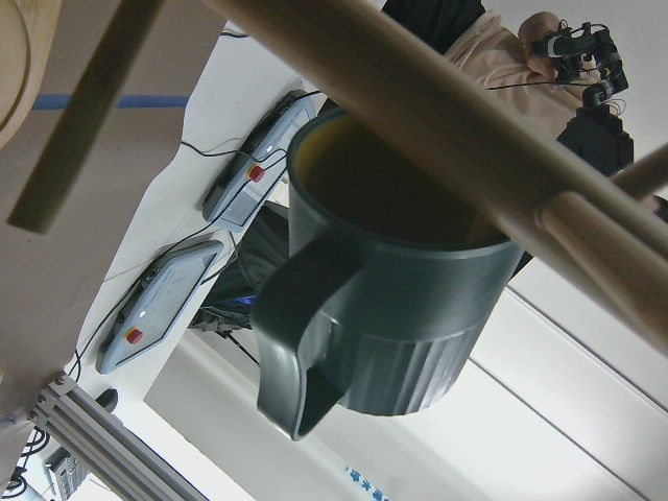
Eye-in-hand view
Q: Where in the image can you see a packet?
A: No packet in view, so I can't say.
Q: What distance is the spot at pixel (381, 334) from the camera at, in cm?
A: 15.3 centimetres
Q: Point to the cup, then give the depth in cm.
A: (387, 314), 14.7 centimetres
